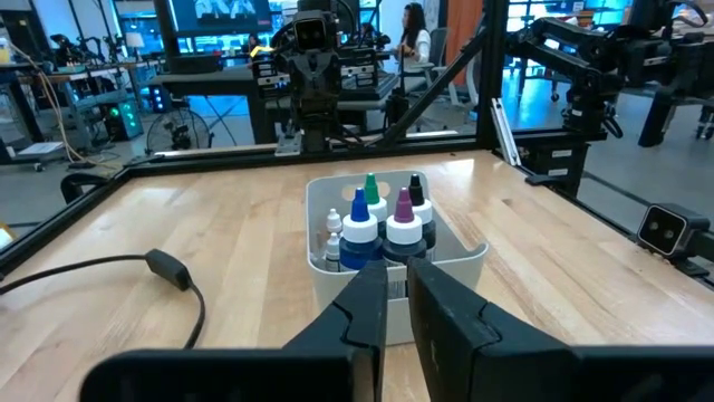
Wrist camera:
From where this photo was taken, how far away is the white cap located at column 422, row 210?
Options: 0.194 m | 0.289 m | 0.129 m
0.289 m

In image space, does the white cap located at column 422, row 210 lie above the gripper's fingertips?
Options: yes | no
yes

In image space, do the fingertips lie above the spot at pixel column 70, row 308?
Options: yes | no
yes

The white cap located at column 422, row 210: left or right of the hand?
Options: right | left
right

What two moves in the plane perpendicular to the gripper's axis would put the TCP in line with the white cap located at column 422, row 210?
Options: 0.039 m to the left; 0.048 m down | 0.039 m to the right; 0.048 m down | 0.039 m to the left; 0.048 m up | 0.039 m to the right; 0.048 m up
0.039 m to the right; 0.048 m down

